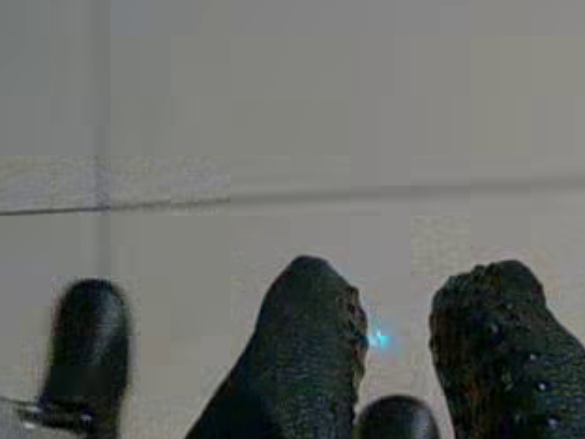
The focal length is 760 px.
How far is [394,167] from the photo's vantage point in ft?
2.054

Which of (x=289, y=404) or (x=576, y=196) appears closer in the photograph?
(x=289, y=404)

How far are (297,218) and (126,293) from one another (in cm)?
16.3

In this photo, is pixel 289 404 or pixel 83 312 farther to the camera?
pixel 83 312

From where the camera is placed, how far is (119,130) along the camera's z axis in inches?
26.74

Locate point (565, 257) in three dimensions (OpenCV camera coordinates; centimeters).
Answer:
(22.1, 3.1, 59.6)

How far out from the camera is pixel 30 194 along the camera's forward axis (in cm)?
69.3

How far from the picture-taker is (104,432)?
2.077 ft

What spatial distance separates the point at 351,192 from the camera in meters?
0.630

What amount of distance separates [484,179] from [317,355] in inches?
21.91

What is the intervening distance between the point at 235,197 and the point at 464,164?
195mm

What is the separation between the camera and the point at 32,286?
2.231ft

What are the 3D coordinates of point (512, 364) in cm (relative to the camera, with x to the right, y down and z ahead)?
(2.1, 1.4, 7.1)

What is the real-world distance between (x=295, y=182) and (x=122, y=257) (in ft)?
0.539

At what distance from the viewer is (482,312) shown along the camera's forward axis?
7.9 centimetres

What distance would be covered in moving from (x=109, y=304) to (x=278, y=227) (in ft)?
0.523

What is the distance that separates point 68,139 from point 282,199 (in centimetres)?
20.4

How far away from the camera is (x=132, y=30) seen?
684mm

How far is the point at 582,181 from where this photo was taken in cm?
59.9

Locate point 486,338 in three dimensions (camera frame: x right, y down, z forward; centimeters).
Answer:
(2.0, 1.2, 7.6)

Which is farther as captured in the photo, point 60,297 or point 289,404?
point 60,297
